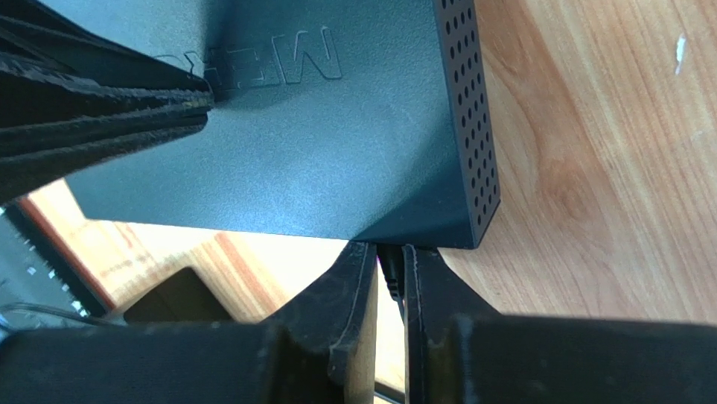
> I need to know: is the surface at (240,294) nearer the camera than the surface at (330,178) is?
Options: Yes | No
No
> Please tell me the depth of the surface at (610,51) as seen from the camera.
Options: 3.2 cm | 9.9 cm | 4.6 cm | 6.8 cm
9.9 cm
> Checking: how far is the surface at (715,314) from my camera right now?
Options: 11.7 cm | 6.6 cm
11.7 cm
